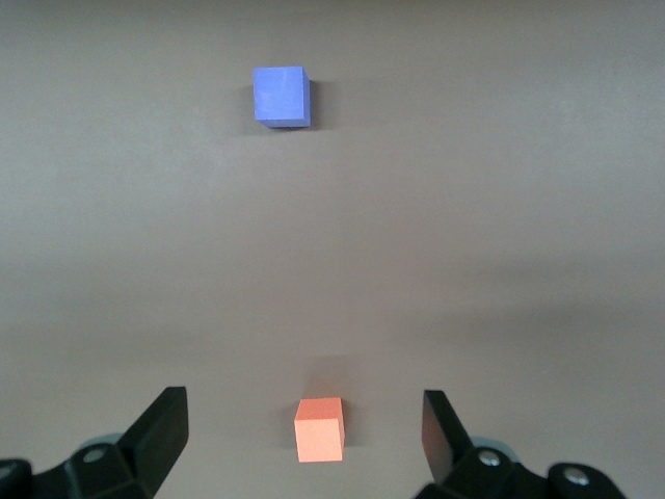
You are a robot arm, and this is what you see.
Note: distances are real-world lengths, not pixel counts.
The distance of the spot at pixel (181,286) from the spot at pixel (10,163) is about 29.7 cm.
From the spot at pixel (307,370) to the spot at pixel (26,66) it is 57.5 cm.
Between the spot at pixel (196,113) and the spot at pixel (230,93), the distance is 5.4 cm.
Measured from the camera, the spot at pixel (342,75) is 52.3 cm away.
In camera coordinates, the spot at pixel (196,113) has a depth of 54.2 cm.
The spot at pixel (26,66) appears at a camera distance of 54.5 cm.
